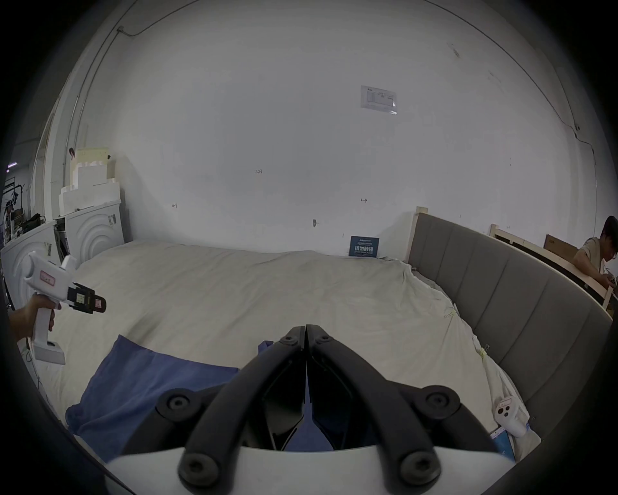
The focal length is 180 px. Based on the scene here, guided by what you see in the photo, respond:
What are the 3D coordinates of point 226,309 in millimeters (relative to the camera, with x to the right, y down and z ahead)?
(-262, 194, 516)

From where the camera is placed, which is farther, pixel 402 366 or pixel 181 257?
pixel 181 257

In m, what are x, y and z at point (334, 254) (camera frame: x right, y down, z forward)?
(0.153, 0.038, 1.104)

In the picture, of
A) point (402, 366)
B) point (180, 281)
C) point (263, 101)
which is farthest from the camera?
point (263, 101)

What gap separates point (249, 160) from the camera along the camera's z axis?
3.093ft

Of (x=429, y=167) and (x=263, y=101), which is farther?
(x=429, y=167)

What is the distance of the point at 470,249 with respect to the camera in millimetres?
479

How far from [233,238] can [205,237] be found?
21.0 centimetres

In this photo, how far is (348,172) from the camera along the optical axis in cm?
95.3

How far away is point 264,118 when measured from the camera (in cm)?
86.0

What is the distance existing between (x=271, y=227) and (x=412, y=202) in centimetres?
87.1

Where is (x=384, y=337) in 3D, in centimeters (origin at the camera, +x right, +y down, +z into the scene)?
(20.7, 24.7, 43.8)

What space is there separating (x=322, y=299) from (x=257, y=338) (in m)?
0.266

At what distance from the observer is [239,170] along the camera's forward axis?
96.3 cm

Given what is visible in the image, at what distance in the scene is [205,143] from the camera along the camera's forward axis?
905 millimetres

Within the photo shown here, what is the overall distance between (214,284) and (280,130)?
86.4cm

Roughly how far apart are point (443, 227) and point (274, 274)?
30.57 inches

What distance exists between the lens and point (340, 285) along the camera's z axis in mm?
712

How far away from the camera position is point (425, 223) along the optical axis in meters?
0.822

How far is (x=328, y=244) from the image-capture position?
1.086m

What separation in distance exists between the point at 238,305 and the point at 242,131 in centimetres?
95.1

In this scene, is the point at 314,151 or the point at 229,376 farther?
the point at 314,151

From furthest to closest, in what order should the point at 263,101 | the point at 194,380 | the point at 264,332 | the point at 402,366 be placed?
the point at 263,101 → the point at 264,332 → the point at 402,366 → the point at 194,380
